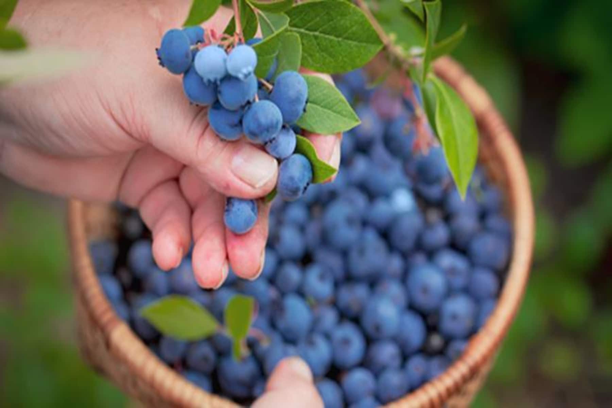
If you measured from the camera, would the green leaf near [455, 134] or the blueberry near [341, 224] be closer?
the green leaf
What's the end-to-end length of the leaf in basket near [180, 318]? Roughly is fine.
3 centimeters
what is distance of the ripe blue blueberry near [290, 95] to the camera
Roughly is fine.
34 centimeters
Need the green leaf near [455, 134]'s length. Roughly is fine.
4 centimeters
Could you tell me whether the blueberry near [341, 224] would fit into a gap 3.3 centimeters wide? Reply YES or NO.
YES
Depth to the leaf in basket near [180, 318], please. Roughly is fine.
44 centimeters
